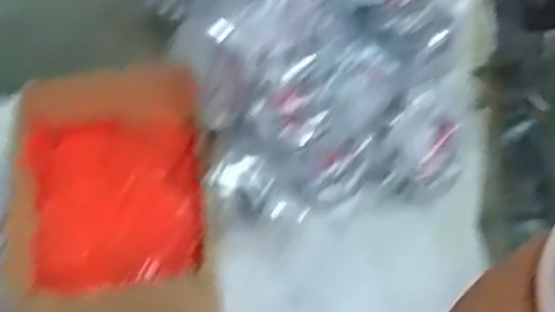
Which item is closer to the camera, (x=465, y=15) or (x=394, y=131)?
(x=394, y=131)

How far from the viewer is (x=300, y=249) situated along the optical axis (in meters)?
0.623

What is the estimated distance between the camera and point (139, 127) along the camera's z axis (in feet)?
2.198

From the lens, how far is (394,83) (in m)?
0.661

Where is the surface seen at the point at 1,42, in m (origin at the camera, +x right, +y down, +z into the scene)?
(-0.313, -0.129, 0.861)

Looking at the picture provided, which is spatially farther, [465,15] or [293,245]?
[465,15]

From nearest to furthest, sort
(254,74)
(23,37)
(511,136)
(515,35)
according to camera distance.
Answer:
(254,74) < (511,136) < (23,37) < (515,35)

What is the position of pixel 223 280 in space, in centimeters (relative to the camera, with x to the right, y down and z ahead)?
(-4.3, 10.0, 60.7)

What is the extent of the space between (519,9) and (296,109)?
0.981 meters

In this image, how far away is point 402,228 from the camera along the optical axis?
0.625m

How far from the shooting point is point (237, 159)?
61.2 cm

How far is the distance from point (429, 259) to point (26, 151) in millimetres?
352

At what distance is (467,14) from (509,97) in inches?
35.46

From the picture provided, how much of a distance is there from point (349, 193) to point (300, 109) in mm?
87

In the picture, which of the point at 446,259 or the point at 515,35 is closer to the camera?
the point at 446,259

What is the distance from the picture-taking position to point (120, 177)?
63.2cm

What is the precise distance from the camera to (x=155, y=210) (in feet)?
2.083

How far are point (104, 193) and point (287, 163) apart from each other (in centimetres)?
15.4

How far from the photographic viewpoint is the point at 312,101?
60.8cm

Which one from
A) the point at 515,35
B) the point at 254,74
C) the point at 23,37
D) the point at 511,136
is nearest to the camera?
the point at 254,74

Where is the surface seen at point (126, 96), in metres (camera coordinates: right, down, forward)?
(-0.135, -0.054, 0.680)

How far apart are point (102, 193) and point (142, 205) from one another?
1.36 inches

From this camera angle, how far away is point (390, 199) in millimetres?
636
